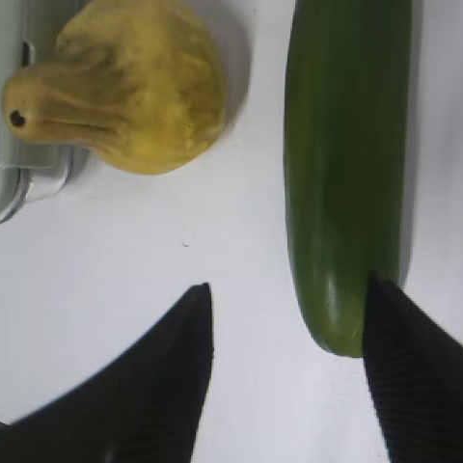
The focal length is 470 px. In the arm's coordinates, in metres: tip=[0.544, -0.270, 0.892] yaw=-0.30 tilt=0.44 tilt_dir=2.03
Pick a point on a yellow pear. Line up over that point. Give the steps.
Yellow pear: pixel (130, 89)
Going straight down, the gripper lands at: (333, 265)
Gap right in the picture ≈ -0.071 m
Gap up in the picture ≈ 0.064 m
Picture right, in the arm's axes = (cos(yaw), sin(yaw)) = (cos(-0.30), sin(-0.30)) = (0.955, -0.296)
Picture up, in the arm's axes = (-sin(yaw), cos(yaw)) = (0.296, 0.955)
Move = gap right × picture right + gap up × picture up = -0.071 × (0.955, -0.296) + 0.064 × (0.296, 0.955) = (-0.049, 0.082) m
Goal = tip + move = (0.544, -0.270) + (-0.049, 0.082) = (0.495, -0.188) m
Length of the move = √((-0.049)² + 0.082²) = 0.096 m
Already lined up (within 0.02 m)? 0.096 ≥ 0.02, so no
